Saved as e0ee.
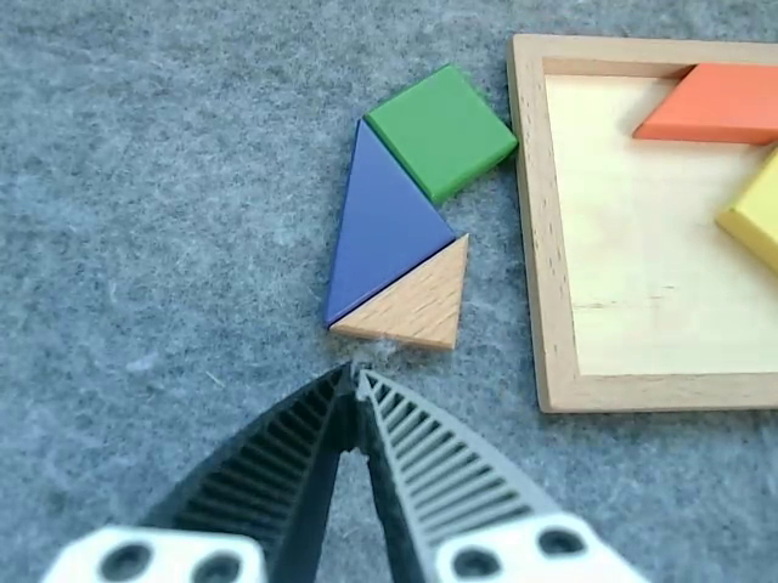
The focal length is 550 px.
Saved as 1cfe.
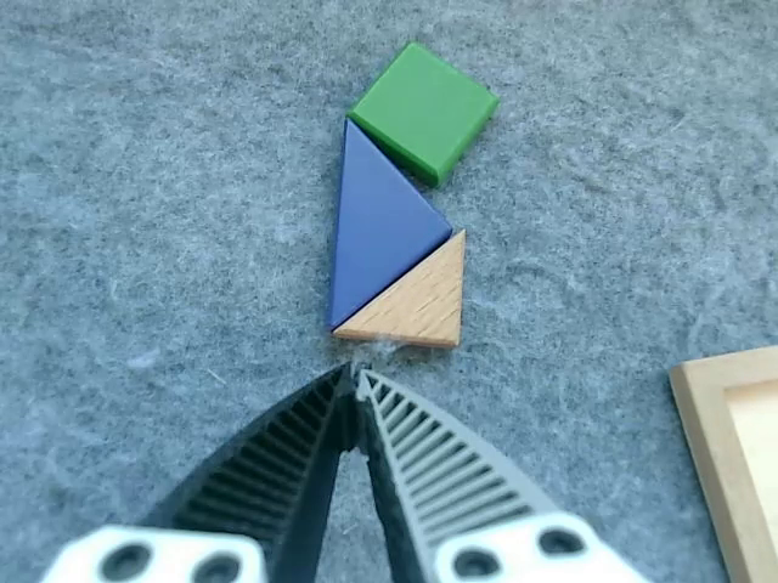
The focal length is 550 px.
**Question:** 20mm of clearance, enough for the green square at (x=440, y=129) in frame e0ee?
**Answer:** No

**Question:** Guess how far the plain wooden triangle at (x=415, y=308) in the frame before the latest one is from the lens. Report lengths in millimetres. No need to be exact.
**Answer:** 145mm

